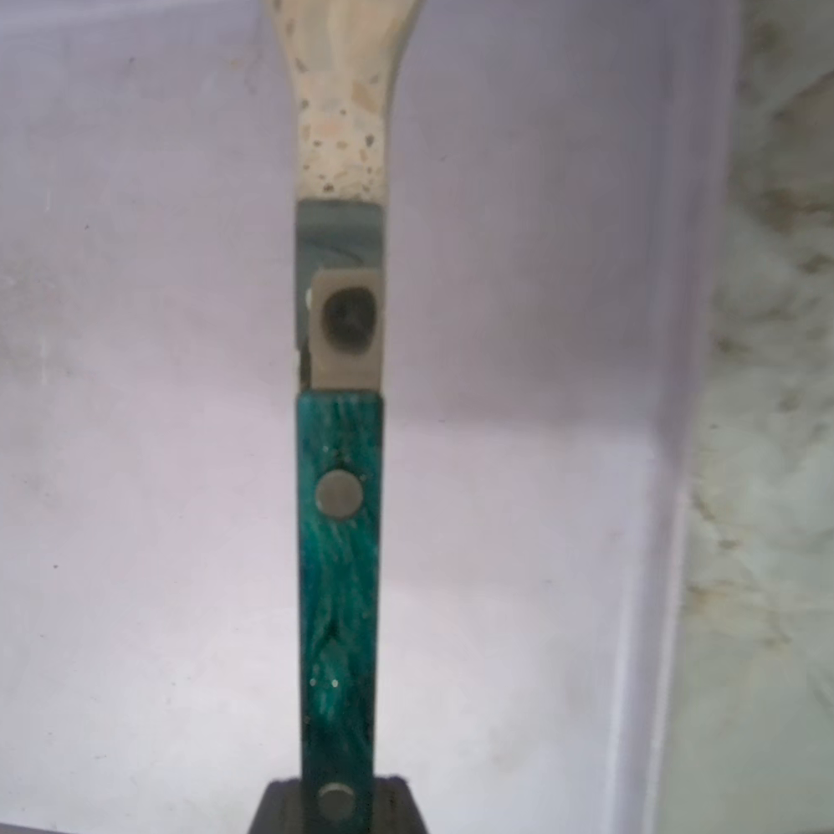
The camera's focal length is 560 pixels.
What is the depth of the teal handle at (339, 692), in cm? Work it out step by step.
Real size ~ 1.0 cm
Edge pixels: (301, 692), (374, 692)
Apparent size = 374 - 301 = 73 px
Depth = focal length * real size / apparent size = 560 * 1.0 / 73 = 7.7 cm
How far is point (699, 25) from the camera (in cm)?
13.2
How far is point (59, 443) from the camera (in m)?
0.183
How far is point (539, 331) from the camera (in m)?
0.151
